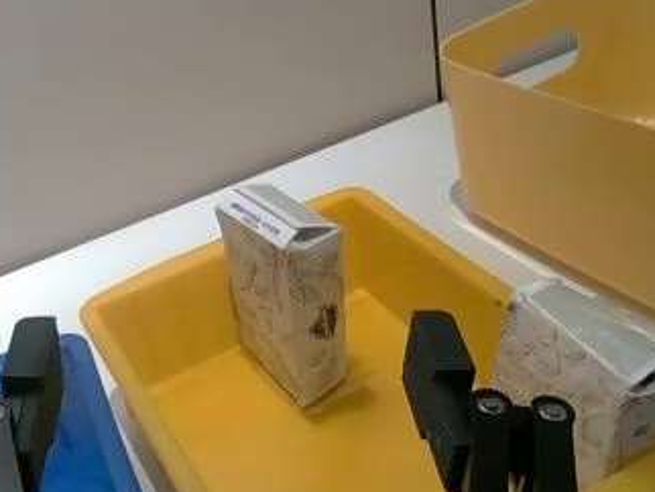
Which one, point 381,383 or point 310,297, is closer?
point 310,297

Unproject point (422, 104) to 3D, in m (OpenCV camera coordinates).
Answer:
(0.084, -0.129, 0.751)

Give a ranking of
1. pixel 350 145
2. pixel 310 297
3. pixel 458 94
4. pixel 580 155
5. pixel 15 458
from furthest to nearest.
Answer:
pixel 350 145 > pixel 458 94 > pixel 580 155 > pixel 310 297 > pixel 15 458

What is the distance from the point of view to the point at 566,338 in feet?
0.962

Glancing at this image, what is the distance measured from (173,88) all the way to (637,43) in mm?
333

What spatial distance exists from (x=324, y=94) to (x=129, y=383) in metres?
0.371

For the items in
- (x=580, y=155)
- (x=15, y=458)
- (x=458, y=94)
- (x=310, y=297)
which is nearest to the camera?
(x=15, y=458)

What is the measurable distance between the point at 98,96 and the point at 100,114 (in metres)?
0.014

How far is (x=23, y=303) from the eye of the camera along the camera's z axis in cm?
53.5

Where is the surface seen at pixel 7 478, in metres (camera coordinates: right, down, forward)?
(-0.057, 0.042, 0.137)

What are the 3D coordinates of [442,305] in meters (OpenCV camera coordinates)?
(0.059, 0.032, 0.436)

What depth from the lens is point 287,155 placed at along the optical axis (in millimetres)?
683

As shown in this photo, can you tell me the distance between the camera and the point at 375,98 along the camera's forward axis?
28.17 inches

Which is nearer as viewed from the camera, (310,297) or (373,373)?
(310,297)

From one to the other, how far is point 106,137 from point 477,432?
0.470m

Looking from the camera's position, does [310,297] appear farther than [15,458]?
Yes

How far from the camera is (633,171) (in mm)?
423

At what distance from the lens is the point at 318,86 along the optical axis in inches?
26.45

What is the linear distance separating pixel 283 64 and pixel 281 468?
352mm

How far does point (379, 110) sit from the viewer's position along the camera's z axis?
0.724 m

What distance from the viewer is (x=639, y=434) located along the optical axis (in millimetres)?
296

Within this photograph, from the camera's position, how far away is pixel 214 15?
58.7 cm

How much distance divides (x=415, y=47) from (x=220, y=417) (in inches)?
16.29
